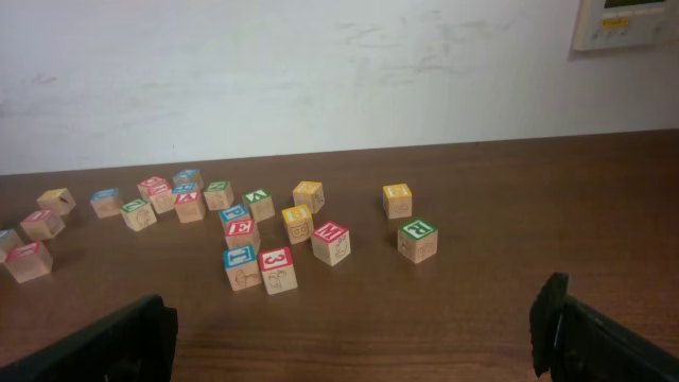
Query: Determine the physical width of the block at column 418, row 232. Answer in centimeters.
Result: 3.8 centimeters
Query: How far off is the block at column 418, row 232 from whoever took this picture? Answer in centimeters.
Result: 34.7 centimeters
Query: the wooden cube at column 331, row 244, width
Answer in centimeters.
Result: 3.9 centimeters
